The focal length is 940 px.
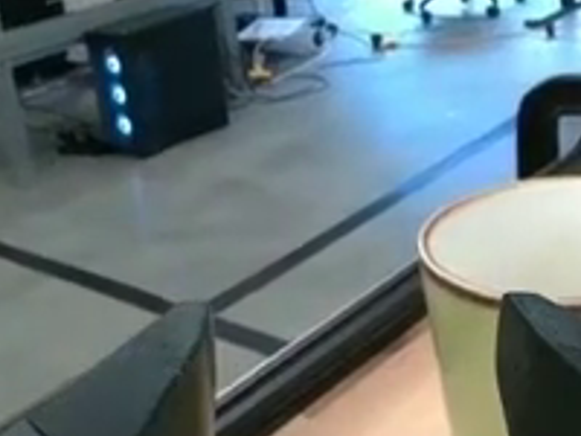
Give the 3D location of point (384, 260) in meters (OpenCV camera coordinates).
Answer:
(0.238, 0.105, 2.417)

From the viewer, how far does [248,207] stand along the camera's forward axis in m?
2.88

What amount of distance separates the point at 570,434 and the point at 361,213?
8.648ft

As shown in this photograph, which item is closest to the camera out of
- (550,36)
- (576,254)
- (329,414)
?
(576,254)

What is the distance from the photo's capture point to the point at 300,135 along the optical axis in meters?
3.44

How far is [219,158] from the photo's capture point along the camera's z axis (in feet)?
10.89

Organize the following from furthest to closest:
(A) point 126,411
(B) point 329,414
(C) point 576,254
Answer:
(B) point 329,414 → (C) point 576,254 → (A) point 126,411

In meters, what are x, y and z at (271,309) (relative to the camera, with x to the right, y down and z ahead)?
(-0.047, 0.217, 2.266)

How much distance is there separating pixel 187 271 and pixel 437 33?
8.142 feet

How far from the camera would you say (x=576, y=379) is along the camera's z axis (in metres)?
0.09

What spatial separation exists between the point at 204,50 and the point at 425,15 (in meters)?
1.81

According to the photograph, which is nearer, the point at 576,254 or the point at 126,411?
the point at 126,411

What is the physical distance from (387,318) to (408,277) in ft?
0.11

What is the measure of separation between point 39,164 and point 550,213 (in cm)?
338.2

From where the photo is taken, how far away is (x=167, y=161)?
11.024ft

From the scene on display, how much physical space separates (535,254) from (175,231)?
8.308ft

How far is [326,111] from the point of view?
3.65m

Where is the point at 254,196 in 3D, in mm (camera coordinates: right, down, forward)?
(-116, -71, 2952)

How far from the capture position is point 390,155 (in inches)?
122.74

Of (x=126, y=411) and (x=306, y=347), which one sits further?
(x=306, y=347)

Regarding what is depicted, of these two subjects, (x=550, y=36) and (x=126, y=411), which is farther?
(x=550, y=36)

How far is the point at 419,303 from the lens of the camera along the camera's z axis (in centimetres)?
49.3

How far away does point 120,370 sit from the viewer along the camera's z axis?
0.277 ft
